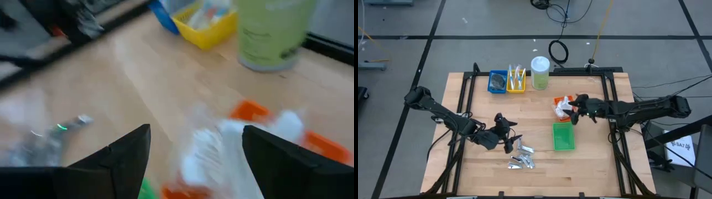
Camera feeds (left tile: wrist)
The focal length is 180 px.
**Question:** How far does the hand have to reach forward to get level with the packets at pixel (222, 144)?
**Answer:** ~4.7 centimetres.

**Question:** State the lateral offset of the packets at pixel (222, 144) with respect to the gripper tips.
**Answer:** Right: 3.2 centimetres.

